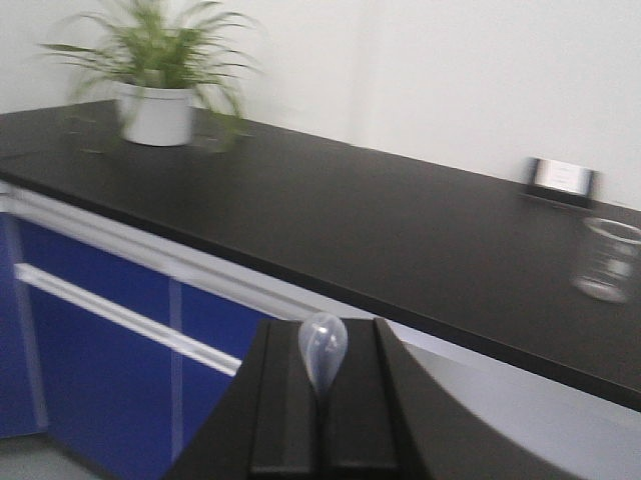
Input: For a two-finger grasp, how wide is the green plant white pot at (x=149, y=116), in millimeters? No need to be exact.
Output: 151 mm.
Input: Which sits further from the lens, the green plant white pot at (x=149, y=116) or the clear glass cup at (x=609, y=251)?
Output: The green plant white pot.
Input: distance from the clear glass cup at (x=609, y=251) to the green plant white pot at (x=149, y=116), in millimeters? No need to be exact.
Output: 873 mm.
